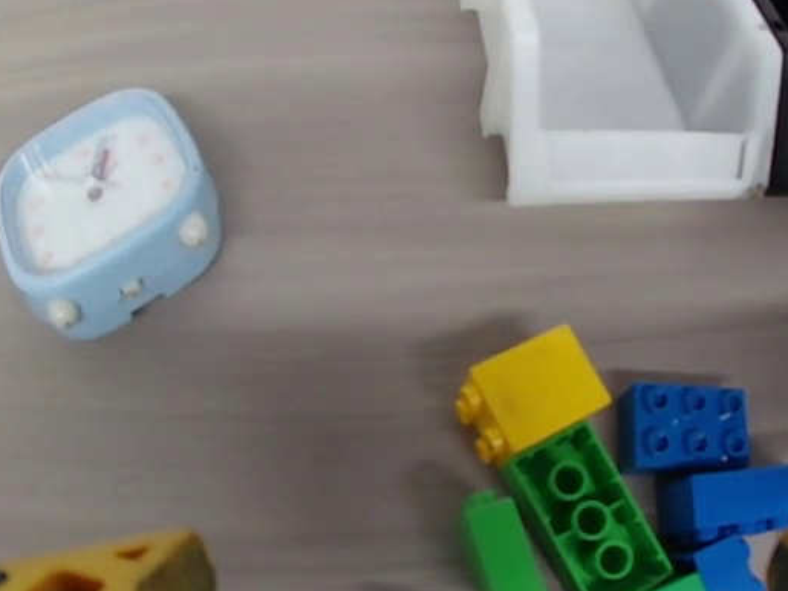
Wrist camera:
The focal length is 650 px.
If every pixel's x is replaced by image width minus x, does the pale blue clock at (109,213) then sit to the left or right of the yellow brick at (533,389)?
[1] right [2] left
1
Suppose the yellow brick at (533,389) and the pale blue clock at (109,213) trade spots. Would the yellow brick at (533,389) then be the one farther left in the image?
[1] no [2] yes
2
